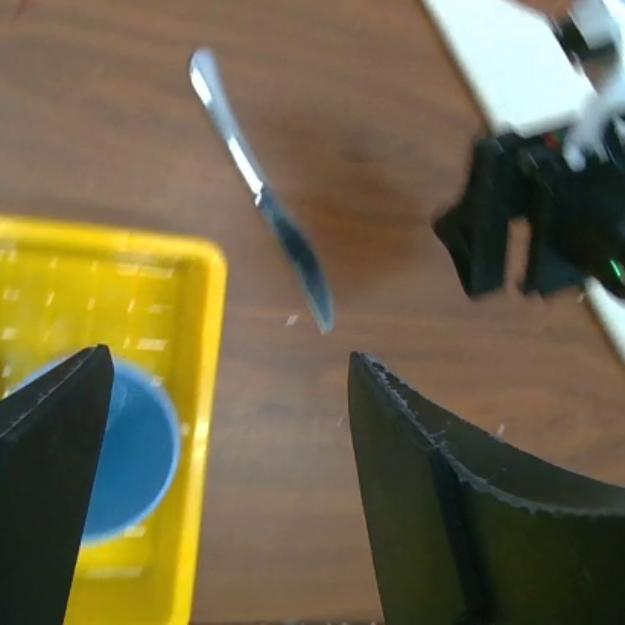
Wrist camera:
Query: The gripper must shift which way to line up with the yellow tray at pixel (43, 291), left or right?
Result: Left
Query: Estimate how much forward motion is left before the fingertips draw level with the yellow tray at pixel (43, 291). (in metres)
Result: 0.167 metres
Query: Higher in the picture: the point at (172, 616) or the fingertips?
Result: The fingertips
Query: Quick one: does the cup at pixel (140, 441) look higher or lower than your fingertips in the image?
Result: Lower
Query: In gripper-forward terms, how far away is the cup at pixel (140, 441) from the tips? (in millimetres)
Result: 60 millimetres
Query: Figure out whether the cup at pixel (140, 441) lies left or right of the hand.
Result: Left
